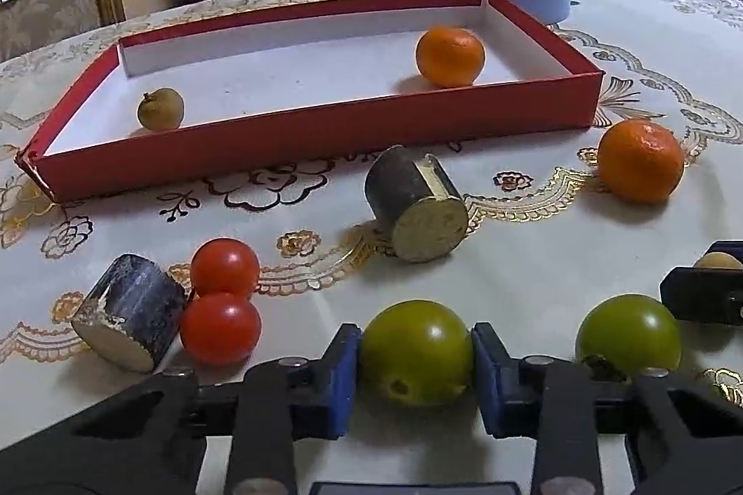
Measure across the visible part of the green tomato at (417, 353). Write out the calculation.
Physical size: about 3.1 cm
Edges: (417, 300), (417, 407)
Size in pixels = 407 - 300 = 107 px
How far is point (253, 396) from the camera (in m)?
0.09
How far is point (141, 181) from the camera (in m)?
0.25
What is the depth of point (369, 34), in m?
0.42
